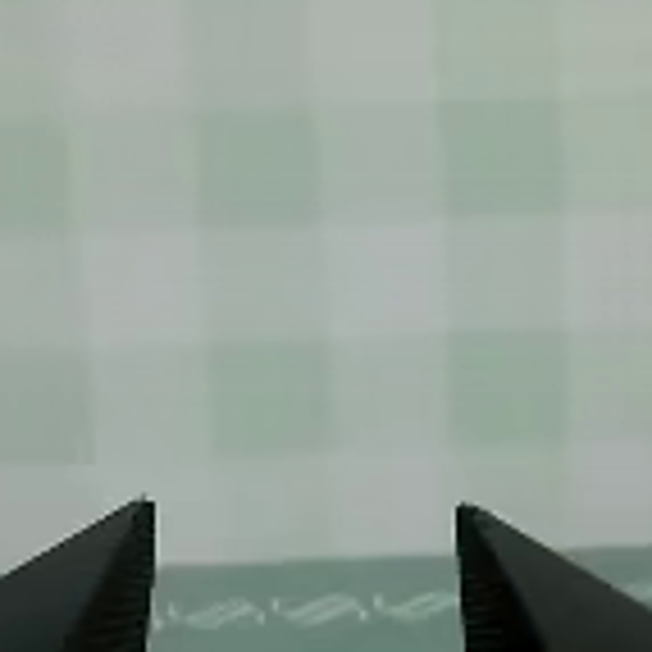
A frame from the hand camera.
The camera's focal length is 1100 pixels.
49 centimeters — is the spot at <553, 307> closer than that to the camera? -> yes
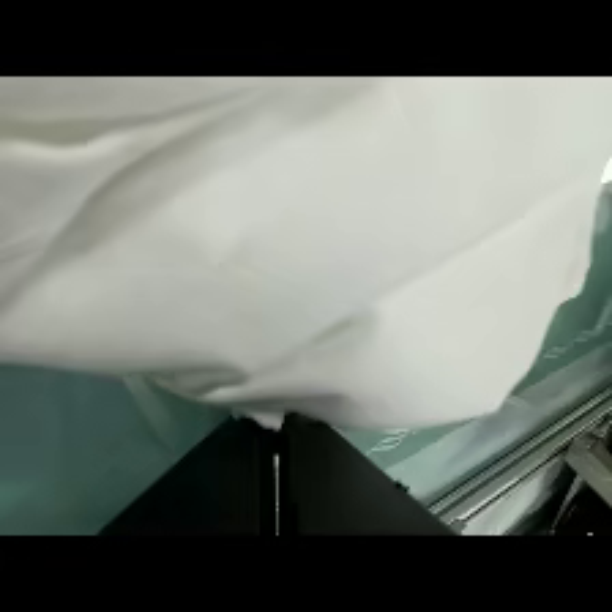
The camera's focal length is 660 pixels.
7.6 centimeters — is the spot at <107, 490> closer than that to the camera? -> no
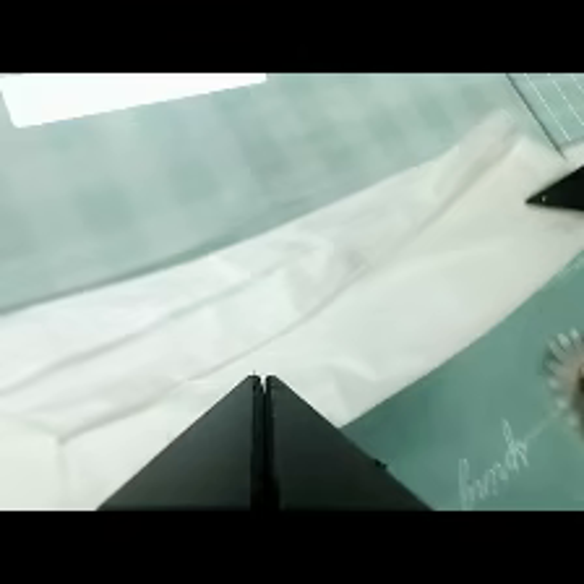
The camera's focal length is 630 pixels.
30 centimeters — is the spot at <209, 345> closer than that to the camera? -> no
